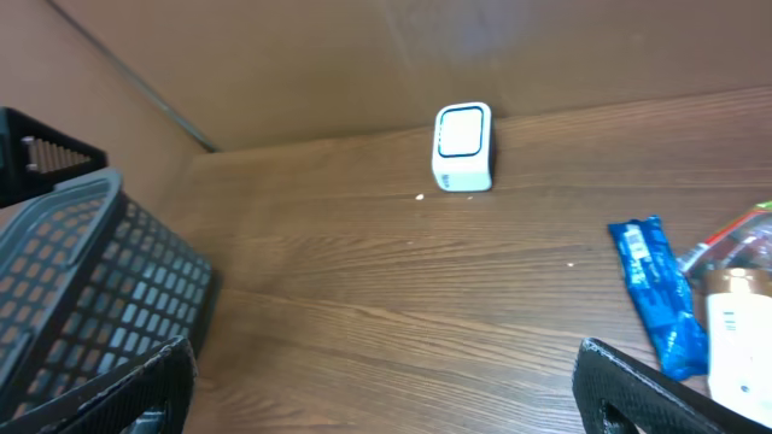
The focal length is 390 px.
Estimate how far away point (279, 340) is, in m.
0.65
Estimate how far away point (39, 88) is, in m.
0.82
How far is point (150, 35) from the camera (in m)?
0.79
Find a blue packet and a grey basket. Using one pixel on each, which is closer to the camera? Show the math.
Blue packet: pixel (655, 281), depth ≈ 43.7 cm
Grey basket: pixel (109, 285), depth ≈ 56.0 cm
Comparison: 43.7 < 56.0
Closer to the camera: blue packet
